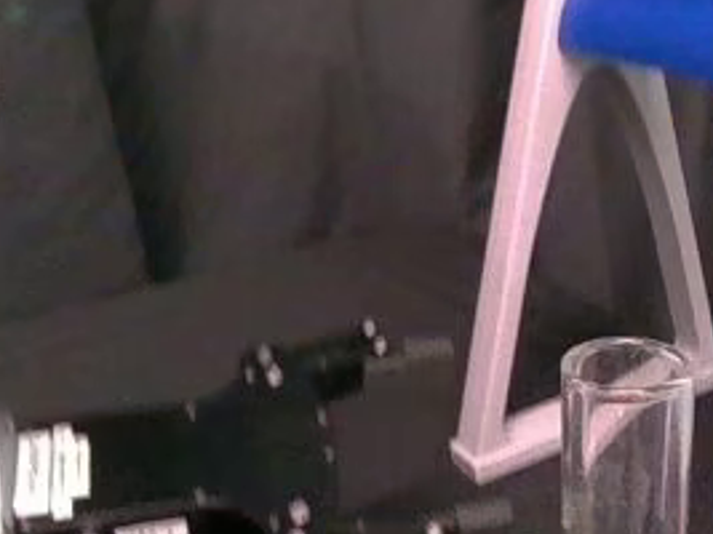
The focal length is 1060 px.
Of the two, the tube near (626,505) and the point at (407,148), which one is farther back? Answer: The point at (407,148)
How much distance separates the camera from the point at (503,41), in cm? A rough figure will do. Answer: ~82 centimetres
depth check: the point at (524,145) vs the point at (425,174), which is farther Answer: The point at (425,174)
